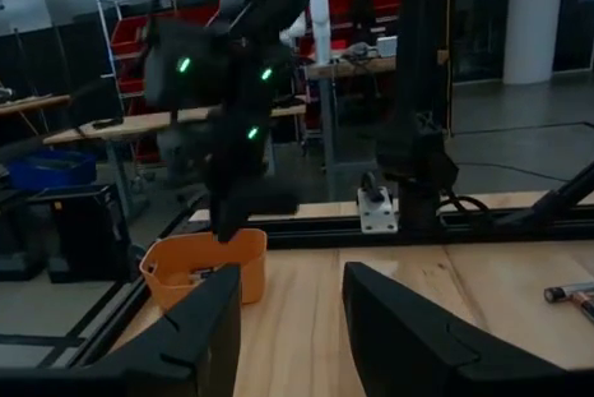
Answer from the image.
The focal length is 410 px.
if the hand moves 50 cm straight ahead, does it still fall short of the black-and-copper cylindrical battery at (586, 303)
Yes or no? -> no
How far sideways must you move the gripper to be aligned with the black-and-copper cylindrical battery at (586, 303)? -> right by 0.319 m
